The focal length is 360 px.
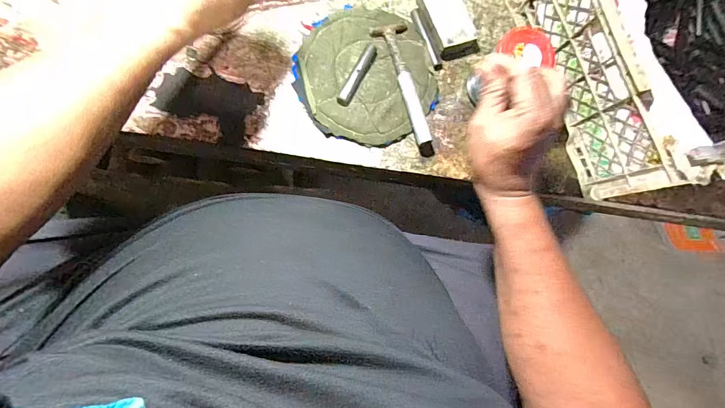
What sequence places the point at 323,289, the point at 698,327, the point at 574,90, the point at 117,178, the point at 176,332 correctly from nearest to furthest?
the point at 176,332
the point at 323,289
the point at 574,90
the point at 117,178
the point at 698,327

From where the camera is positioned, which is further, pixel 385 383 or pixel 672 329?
pixel 672 329

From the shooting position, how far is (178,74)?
0.43m

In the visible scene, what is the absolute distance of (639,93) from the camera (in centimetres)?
37.3

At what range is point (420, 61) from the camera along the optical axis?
0.46 m

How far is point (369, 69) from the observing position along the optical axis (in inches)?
17.96

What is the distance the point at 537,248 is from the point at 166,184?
2.745ft

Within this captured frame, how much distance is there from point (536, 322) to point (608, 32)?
1.019 ft

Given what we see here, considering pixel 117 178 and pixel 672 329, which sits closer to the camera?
pixel 117 178

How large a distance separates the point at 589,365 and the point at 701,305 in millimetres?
1163

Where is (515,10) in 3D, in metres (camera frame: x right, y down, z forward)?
(0.209, -0.265, 0.498)

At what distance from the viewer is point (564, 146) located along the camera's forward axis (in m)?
0.49

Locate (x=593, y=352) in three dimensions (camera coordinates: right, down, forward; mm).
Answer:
(197, 126, 309)

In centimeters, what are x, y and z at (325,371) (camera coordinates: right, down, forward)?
(-2.3, 10.3, 22.3)

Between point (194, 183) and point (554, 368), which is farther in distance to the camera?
point (194, 183)

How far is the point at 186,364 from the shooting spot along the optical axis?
0.21 m

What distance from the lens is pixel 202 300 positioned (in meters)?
0.25

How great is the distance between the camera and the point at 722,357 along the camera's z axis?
3.537ft

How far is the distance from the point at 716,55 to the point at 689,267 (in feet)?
2.73

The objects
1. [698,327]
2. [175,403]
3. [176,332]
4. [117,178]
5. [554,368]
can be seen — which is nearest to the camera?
[175,403]

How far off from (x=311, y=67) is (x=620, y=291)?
114.2 cm

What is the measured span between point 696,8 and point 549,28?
26.7 cm

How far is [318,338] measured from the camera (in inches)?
9.42
